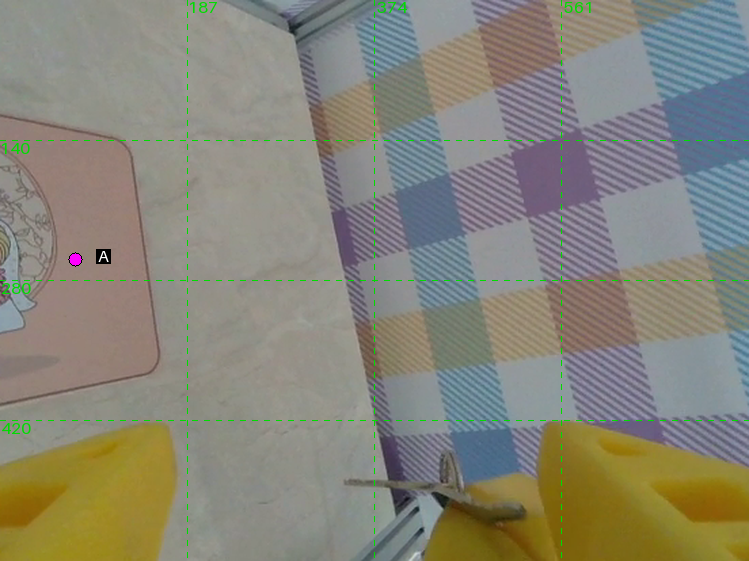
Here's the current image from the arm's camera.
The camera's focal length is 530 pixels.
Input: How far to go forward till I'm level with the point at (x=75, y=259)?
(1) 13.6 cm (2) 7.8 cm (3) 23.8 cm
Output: 3
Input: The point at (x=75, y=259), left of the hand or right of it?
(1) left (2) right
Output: 1
